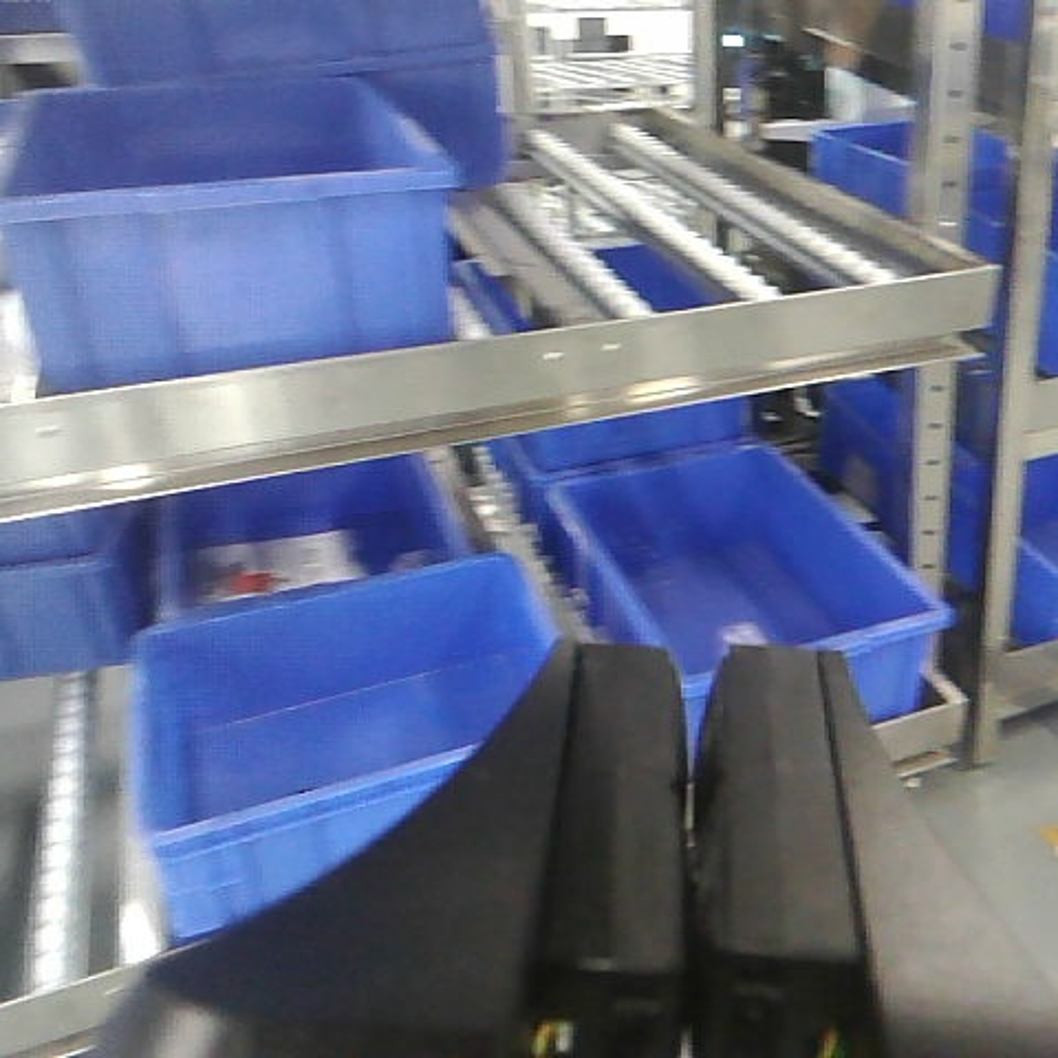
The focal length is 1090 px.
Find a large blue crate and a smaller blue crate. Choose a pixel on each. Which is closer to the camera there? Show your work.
Large blue crate: pixel (195, 230), depth: about 87.7 cm
Smaller blue crate: pixel (704, 552), depth: about 160.0 cm
Compare the depths: 87.7 < 160.0
Closer to the camera: large blue crate
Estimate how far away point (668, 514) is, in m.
1.556
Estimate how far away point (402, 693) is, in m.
1.319
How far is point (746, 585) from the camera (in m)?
1.534
